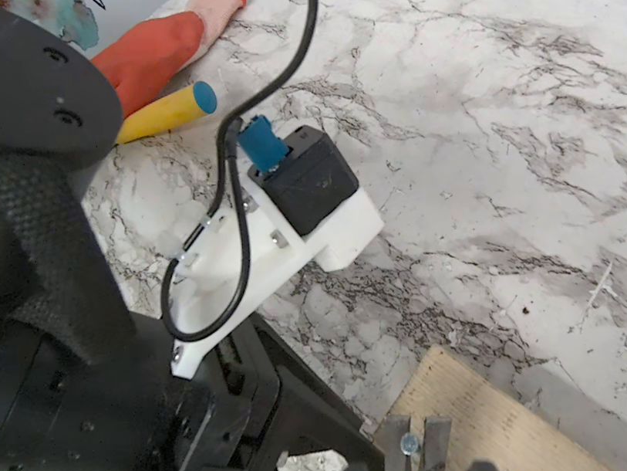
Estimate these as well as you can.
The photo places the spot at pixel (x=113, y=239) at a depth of 437 millimeters.
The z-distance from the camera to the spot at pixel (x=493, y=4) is 415 millimeters.
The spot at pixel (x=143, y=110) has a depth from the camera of 459 millimeters.
